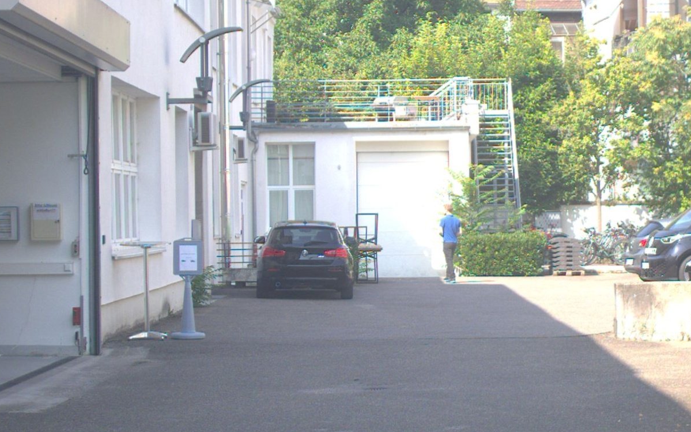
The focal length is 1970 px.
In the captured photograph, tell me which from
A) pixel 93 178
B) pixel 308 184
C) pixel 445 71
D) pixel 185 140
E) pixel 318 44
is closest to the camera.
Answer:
pixel 93 178

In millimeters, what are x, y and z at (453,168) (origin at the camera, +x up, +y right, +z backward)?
(1240, 2858, -52210)

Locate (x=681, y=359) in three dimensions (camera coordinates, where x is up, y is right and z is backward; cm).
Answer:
(-146, 345, -2017)

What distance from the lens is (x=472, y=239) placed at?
146 ft

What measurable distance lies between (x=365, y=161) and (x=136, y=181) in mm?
25450

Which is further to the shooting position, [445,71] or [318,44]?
[318,44]

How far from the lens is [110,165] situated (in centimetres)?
2228

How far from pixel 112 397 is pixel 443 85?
47513mm

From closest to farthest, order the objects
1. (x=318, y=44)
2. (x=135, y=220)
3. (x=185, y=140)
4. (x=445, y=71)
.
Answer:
(x=135, y=220) → (x=185, y=140) → (x=445, y=71) → (x=318, y=44)

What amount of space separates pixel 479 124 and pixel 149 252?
26.7m

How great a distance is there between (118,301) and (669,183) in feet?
127

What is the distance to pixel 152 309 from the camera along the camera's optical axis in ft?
84.6

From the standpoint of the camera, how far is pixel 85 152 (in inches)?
873

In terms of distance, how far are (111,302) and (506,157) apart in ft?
119

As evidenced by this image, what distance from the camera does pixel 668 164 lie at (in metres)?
61.4

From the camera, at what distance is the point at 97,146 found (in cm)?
2217

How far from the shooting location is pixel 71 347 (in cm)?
2219

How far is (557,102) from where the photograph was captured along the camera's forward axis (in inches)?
2465

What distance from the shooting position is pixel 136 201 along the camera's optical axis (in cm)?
2637

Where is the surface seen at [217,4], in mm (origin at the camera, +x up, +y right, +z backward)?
(3657, -2229, -34562)

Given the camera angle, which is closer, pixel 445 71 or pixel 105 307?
pixel 105 307

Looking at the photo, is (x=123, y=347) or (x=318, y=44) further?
(x=318, y=44)

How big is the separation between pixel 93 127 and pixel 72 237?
125 cm
